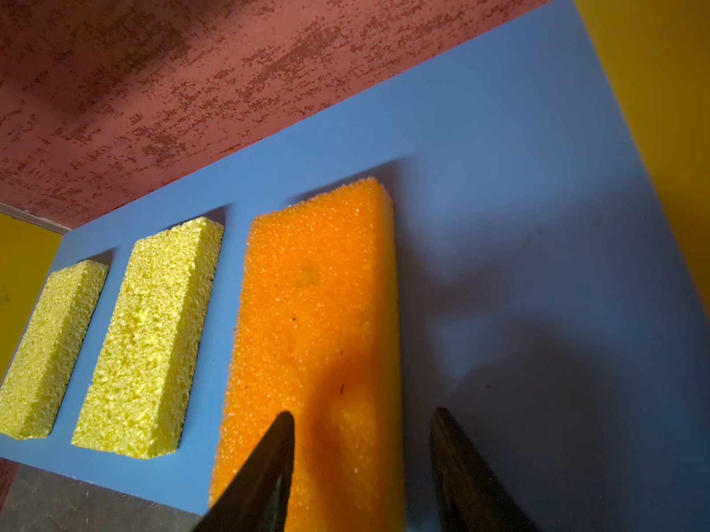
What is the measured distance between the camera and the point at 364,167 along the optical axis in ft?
0.498

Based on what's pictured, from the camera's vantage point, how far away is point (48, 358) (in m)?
0.222

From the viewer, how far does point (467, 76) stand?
13.9cm

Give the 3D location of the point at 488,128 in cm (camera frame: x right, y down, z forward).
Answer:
(5.7, -5.5, 12.5)

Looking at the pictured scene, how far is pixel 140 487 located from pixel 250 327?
0.108 meters

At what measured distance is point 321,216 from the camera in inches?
5.09

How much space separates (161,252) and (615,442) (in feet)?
0.755

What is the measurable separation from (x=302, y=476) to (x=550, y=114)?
0.492 ft

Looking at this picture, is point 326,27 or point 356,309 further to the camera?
point 326,27

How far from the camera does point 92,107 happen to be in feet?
1.111

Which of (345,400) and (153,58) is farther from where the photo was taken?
(153,58)

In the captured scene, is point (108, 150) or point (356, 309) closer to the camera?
point (356, 309)

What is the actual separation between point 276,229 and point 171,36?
9.75 inches

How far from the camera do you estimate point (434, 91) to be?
0.478 ft

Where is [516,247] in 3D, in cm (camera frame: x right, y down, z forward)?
(5.7, -0.6, 10.5)

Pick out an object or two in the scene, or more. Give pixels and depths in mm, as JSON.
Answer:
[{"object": "shelved orange sponge", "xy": [310, 322], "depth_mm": 114}]

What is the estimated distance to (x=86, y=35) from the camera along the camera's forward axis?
0.264 meters

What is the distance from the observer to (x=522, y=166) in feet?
0.369
